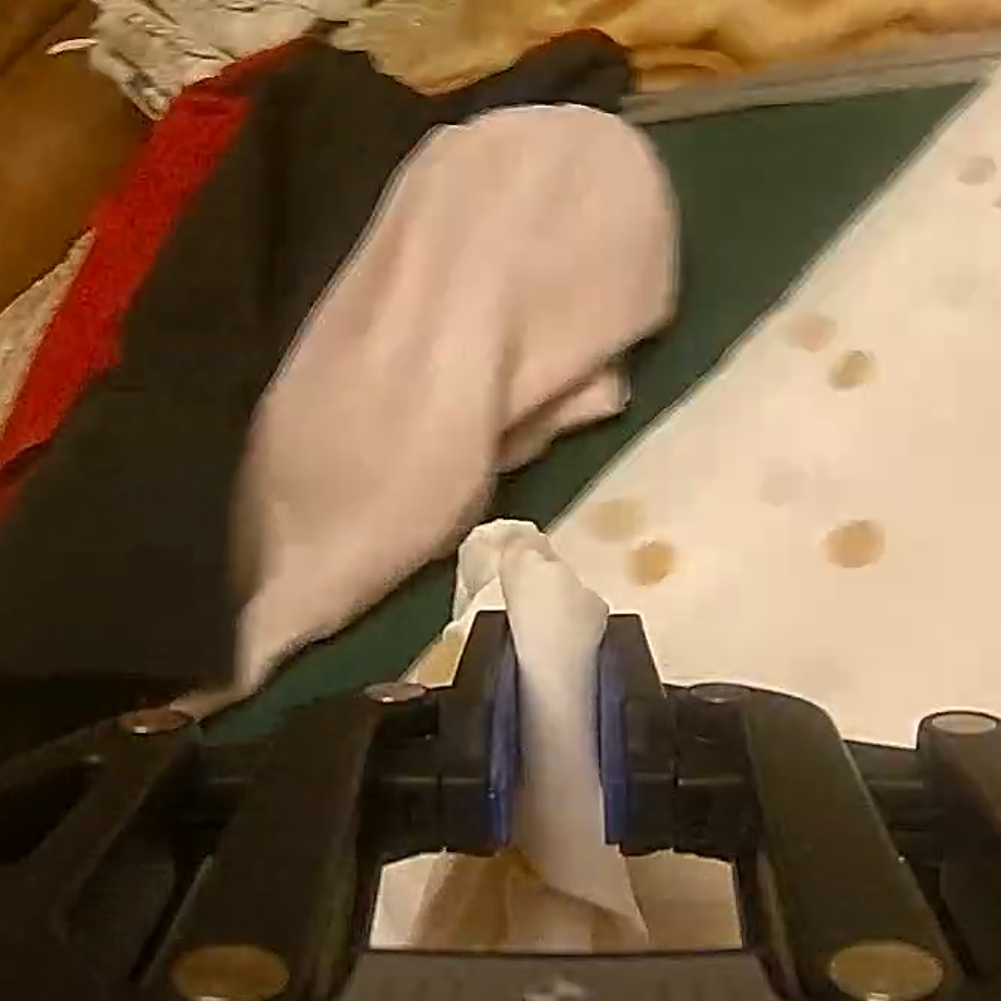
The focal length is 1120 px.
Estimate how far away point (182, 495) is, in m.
0.343
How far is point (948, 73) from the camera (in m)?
0.361
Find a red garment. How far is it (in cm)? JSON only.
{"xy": [191, 139], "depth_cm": 41.6}
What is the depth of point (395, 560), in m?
0.327
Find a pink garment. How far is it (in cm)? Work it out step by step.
Pixel: (514, 259)
Opposite edges: (284, 659), (614, 117)
Span in the image = sqrt((614 - 284)^2 + (659 - 117)^2) = 635 px
True span ≈ 20.8 cm
Depth = focal length * true span / span in the image = 1120 * 20.8 / 635 = 36.7 cm
